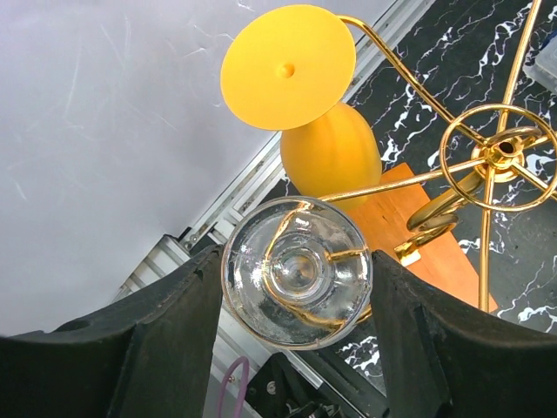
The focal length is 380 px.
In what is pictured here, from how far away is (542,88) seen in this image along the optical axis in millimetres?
496

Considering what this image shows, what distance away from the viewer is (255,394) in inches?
18.53

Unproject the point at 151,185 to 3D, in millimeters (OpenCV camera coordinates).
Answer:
(-147, -27, 448)

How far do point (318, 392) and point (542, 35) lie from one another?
583 mm

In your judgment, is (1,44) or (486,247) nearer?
(486,247)

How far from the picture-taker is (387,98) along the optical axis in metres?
0.54

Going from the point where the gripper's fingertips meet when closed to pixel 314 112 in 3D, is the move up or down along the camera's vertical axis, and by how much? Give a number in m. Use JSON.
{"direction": "up", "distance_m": 0.067}

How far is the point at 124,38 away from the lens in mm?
300

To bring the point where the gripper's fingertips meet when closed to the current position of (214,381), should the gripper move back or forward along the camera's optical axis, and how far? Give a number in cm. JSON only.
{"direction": "back", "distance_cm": 7.8}

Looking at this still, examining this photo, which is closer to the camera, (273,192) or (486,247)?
(486,247)

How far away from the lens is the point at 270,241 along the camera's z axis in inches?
5.50

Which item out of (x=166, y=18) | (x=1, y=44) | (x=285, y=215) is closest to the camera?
(x=285, y=215)

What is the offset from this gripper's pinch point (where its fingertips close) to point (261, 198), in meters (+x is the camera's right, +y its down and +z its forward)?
(-0.030, -0.034, 0.388)

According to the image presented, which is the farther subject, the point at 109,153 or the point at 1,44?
the point at 109,153

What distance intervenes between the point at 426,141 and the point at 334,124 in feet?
1.02

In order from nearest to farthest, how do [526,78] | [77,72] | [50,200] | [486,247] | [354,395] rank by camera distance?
[354,395], [486,247], [77,72], [50,200], [526,78]

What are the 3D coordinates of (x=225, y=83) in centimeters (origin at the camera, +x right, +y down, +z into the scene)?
(-2.8, -6.9, 20.8)

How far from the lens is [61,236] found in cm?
38.4

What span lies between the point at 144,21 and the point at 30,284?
28.3 centimetres

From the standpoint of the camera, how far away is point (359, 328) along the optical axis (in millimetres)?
83

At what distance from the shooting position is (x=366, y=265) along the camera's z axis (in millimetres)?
133

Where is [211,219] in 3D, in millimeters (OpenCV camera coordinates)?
(-100, 16, 573)

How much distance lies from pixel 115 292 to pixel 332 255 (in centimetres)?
47.5

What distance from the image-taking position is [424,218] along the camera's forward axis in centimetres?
24.4

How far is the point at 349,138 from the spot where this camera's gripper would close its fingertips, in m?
0.14

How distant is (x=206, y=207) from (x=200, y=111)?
0.19m

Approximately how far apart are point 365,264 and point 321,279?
0.02 m
